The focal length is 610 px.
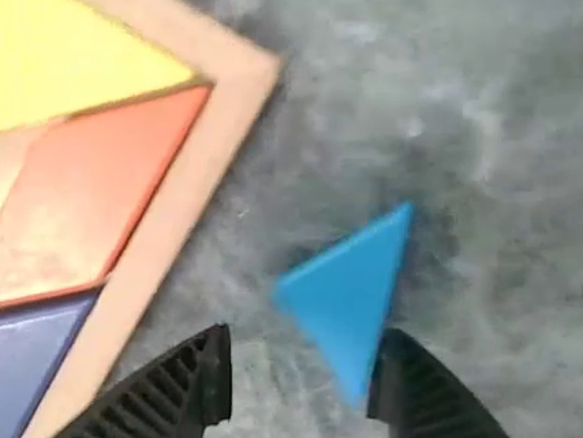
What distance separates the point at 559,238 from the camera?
0.14 metres

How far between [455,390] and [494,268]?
41 millimetres

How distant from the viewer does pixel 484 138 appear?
5.17 inches

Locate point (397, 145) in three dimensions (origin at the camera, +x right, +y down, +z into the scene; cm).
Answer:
(2.3, -1.6, 13.2)

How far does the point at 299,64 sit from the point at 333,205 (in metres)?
0.03

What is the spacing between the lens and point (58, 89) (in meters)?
0.12

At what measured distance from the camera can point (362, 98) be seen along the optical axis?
13.0 cm

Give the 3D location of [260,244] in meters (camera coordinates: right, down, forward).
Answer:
(-0.007, 0.006, 0.138)

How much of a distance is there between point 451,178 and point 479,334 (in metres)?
0.04

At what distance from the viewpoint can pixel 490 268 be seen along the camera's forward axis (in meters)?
0.14

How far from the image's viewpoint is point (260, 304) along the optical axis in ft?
0.46

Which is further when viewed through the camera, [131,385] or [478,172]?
[478,172]

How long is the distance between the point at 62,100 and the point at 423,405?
0.09 m

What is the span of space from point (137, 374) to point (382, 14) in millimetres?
84

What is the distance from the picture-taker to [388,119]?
13.1 cm

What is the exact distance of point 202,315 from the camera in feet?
0.47

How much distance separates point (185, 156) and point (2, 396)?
0.07 m

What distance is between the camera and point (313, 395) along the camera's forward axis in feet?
0.48

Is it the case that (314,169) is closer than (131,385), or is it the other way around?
(131,385)

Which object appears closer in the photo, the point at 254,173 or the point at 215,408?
the point at 215,408

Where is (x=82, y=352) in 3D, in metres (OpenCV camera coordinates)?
(-0.047, 0.030, 0.136)
